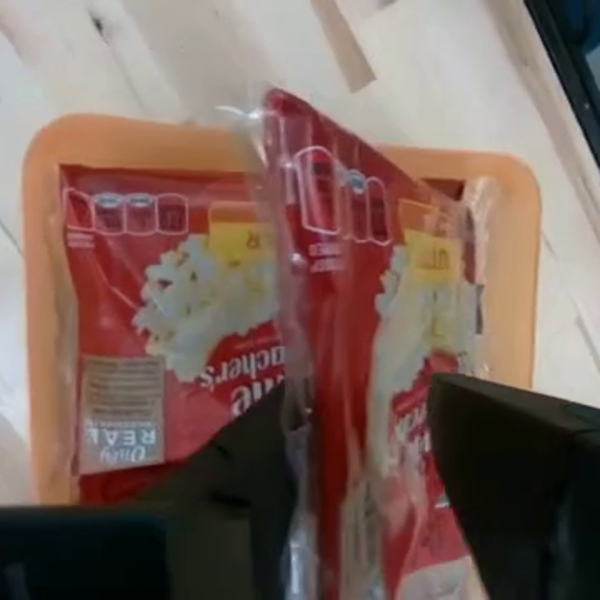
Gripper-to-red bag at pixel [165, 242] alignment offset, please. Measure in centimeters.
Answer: left: 6.0, then up: 1.4
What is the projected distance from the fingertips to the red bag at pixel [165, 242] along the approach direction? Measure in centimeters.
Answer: 7.6
